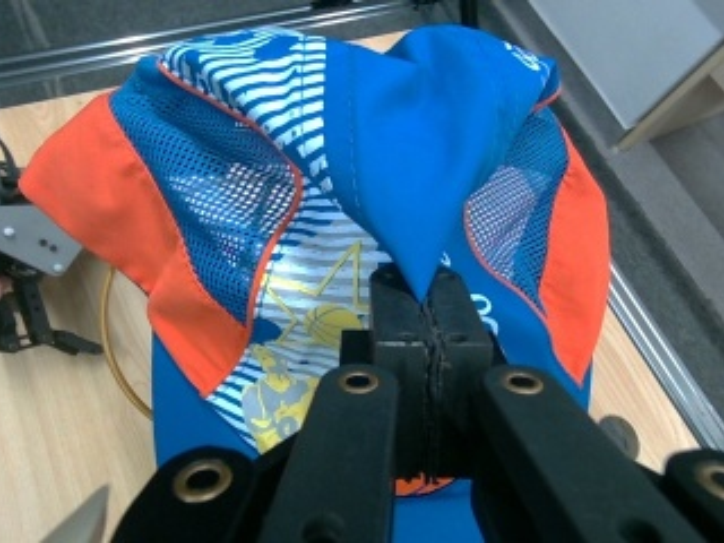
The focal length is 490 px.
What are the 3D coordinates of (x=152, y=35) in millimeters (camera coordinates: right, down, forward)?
(-555, -628, 1307)

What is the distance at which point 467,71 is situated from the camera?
120 mm

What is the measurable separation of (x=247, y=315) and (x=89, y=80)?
1.464 m

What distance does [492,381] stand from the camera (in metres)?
0.072

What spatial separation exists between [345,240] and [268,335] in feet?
0.118

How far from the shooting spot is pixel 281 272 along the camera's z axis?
0.129 m

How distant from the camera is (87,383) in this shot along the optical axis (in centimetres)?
40.5

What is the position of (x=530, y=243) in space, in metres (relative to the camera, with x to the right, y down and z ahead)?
(0.051, -0.009, 0.148)

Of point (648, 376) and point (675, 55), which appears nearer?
point (648, 376)

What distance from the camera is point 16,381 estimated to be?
39.5cm

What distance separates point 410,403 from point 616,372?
1.674ft

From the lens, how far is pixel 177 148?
13.6 centimetres

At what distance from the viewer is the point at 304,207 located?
0.405ft

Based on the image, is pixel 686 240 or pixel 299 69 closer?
pixel 299 69

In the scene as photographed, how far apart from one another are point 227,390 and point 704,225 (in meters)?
1.701

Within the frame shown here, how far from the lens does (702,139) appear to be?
1613mm

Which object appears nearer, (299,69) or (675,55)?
(299,69)

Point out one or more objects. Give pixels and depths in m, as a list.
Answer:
- cap (345, 204): 0.104 m
